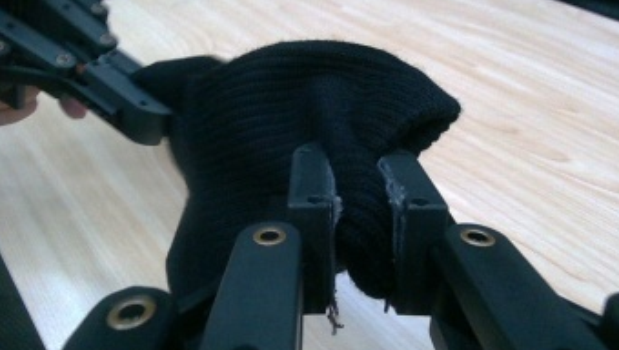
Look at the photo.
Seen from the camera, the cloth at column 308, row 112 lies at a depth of eleven centimetres.
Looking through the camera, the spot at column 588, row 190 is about twenty-nine centimetres away.
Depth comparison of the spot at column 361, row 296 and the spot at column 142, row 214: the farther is the spot at column 142, row 214.
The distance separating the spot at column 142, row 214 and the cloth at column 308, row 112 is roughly twenty-two centimetres.
